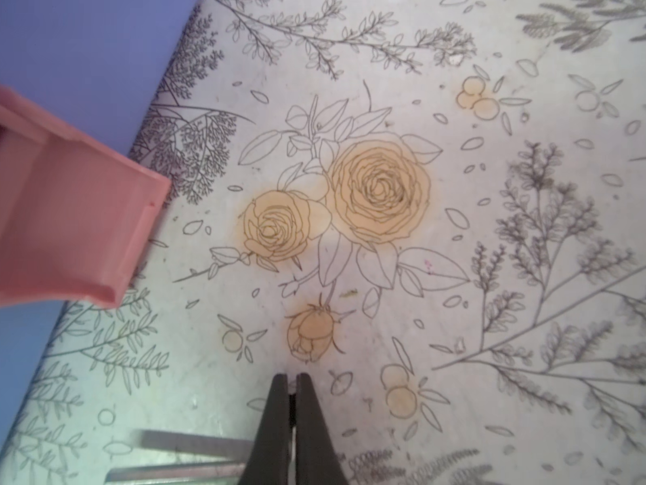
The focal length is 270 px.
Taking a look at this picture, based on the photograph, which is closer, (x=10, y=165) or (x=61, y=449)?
(x=10, y=165)

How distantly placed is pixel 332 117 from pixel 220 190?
0.05m

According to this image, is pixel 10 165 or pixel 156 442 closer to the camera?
pixel 10 165

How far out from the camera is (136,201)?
0.297 ft

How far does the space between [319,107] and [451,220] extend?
2.58 inches

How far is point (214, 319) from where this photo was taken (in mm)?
101

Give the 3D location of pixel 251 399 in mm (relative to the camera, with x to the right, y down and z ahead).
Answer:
(-27, 54, 99)

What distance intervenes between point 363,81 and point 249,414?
12.8 cm

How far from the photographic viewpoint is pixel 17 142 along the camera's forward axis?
56 mm

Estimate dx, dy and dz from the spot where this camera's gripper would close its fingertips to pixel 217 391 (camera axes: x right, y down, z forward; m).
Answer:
(-0.028, 0.004, 0.004)

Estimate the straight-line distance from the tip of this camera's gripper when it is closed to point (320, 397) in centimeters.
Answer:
1.2

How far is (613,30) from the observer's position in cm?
11.7

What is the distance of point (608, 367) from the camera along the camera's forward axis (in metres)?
0.10

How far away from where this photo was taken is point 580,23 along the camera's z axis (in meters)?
0.12

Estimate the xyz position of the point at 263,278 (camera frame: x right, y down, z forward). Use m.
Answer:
(-0.023, 0.013, 0.103)

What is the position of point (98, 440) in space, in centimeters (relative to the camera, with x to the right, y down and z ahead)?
(-8.5, 7.0, 9.5)

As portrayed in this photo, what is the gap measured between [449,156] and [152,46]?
118mm

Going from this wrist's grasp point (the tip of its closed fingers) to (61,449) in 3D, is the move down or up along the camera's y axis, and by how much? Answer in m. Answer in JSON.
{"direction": "down", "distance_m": 0.025}

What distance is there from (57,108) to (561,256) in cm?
16.7

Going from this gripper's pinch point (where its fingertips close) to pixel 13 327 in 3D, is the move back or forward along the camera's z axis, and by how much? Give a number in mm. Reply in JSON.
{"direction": "back", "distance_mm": 19}

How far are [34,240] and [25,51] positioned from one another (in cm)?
4.4

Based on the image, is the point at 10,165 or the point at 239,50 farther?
the point at 239,50

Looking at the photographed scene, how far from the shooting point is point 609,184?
11.1 centimetres

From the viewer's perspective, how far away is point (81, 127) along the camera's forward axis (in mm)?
74

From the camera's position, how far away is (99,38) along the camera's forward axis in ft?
0.23
